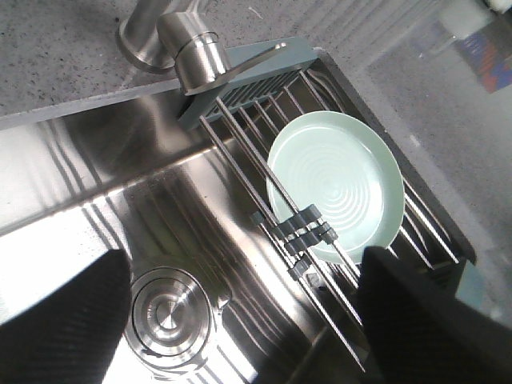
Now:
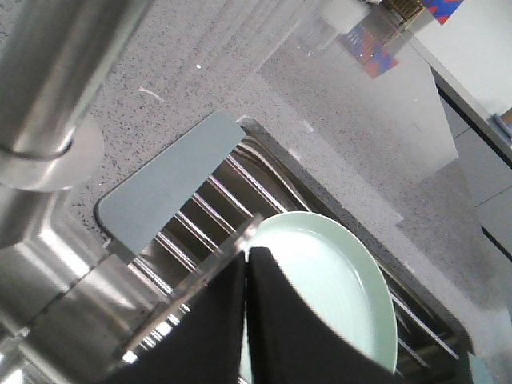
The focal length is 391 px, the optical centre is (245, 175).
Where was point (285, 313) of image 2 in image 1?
on the gripper
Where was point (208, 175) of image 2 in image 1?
[281, 68]
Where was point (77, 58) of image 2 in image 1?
out of view
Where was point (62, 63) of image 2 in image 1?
out of view
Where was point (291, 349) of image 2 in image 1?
on the gripper
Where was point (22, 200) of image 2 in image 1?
out of view
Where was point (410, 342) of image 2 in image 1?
[419, 246]
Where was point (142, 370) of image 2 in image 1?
on the gripper
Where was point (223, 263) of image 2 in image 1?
on the gripper
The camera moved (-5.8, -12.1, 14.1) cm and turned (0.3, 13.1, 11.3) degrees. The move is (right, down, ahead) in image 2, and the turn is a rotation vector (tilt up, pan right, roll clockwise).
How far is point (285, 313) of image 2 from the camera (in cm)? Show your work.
In image 1: it moves with the camera, so can't triangulate
Depth ≈ 7.9 cm
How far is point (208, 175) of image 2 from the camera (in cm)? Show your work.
In image 1: (281, 68)
Lens distortion: small
Without the rotation = (281, 68) rotated by (-0.3, -13.1, -11.3) degrees = (170, 73)
Disparity in y = 73 - 175 = -102 px
Pixels from centre = 73 - 175 = -102 px
Depth = (focal length · move down - pixels from centre · move ahead) / disparity = (391 · (-12.1) - (-102) · 14.1) / (-102) = (-4731.1 - (-1438.2)) / (-102) = -3292.9 / (-102) = 32.3 cm
